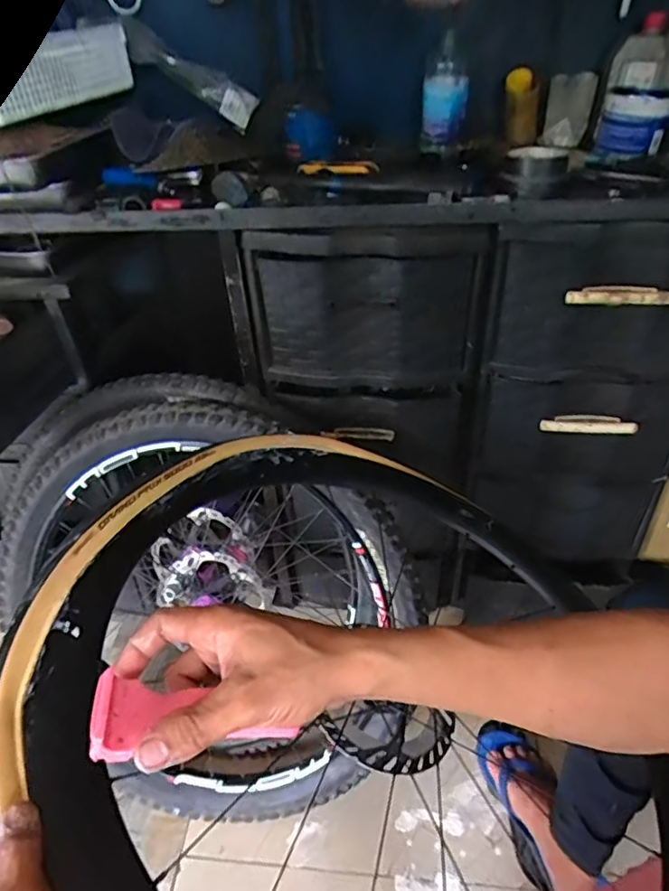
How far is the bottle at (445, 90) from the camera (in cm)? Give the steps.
Edges: (448, 28), (444, 151)
Real size ≈ 21.3 cm
Size in pixels = √((448 - 444)² + (151 - 28)²) = 123 px
Focal length ≈ 570 px
Distance from the camera = focal length × real size / size in pixels = 570 × 21.3 / 123 = 98.7 cm
